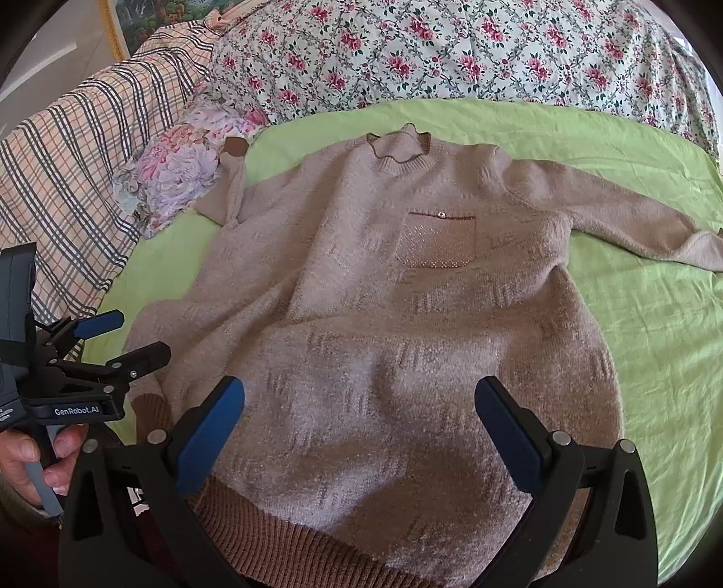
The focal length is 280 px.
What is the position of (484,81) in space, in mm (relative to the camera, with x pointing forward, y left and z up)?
(372, -242, 421)

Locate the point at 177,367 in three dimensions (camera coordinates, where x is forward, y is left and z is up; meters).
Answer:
(0.242, 0.188, -0.069)

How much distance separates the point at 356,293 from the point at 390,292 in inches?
1.31

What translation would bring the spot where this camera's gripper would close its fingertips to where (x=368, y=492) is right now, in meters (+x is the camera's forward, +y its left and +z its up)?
(0.025, -0.006, -0.090)

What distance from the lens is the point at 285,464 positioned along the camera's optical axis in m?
0.173

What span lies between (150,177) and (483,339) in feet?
2.540

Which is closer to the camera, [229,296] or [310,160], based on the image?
[229,296]

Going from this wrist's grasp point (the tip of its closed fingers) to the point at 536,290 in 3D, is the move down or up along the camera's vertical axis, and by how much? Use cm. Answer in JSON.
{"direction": "up", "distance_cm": 4.6}

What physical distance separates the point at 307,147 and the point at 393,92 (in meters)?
0.219

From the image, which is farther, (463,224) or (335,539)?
(463,224)

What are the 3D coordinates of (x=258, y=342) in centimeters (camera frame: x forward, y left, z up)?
(22.4, 8.4, -3.5)

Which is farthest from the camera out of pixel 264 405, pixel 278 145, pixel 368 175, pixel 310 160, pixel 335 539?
pixel 278 145

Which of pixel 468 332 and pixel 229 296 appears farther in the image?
pixel 229 296

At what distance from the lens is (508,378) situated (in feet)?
0.538

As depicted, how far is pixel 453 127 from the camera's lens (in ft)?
1.319

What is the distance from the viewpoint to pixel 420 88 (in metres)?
0.438

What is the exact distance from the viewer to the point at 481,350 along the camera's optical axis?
0.182 meters

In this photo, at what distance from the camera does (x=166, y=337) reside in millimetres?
259

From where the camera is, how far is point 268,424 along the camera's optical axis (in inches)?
7.64

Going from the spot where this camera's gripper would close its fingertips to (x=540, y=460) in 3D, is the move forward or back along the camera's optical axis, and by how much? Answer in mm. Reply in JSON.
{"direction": "back", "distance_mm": 74}

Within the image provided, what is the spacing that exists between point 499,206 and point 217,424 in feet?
1.085

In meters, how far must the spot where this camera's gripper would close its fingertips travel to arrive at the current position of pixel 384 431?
0.070

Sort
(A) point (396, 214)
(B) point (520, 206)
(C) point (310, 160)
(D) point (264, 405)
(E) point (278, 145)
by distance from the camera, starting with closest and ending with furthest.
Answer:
(D) point (264, 405)
(B) point (520, 206)
(A) point (396, 214)
(C) point (310, 160)
(E) point (278, 145)

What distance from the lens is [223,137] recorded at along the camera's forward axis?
595 mm

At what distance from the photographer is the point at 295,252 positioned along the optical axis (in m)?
0.331

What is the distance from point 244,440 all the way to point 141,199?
704 millimetres

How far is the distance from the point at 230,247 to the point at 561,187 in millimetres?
469
